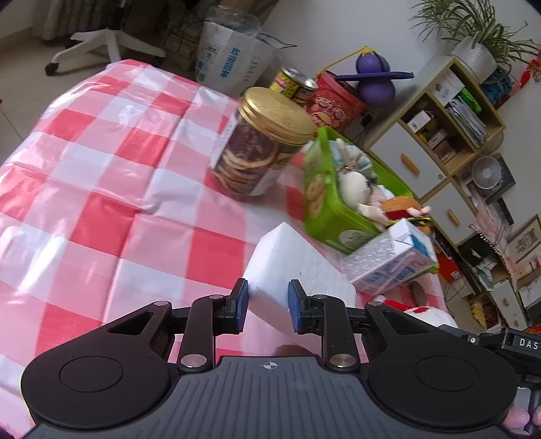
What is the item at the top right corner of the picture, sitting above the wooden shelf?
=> It is a green leafy plant in a pale pot.
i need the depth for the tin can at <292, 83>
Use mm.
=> 269mm
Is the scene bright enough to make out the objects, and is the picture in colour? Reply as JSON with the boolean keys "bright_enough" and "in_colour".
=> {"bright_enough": true, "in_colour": true}
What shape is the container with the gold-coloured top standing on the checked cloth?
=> Cylindrical
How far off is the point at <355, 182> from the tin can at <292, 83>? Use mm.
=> 144mm
